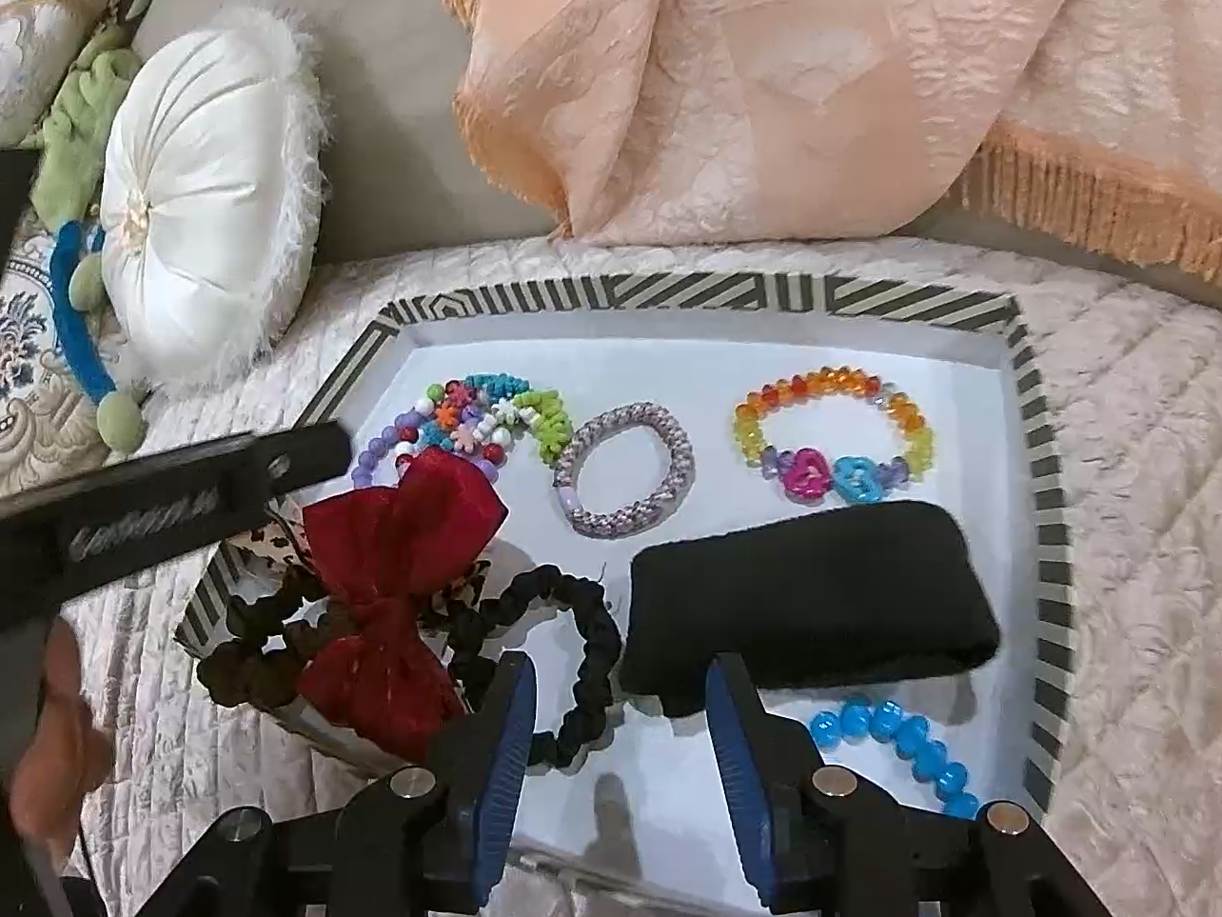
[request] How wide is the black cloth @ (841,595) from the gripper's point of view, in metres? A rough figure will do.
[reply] 0.05 m
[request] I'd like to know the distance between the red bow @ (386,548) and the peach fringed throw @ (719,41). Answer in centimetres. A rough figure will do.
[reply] 30 cm
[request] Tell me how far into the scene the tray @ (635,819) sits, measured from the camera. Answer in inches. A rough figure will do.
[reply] 6 in
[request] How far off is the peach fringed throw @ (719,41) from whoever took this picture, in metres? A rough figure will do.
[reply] 0.23 m
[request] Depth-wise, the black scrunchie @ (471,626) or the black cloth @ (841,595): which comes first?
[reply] The black cloth
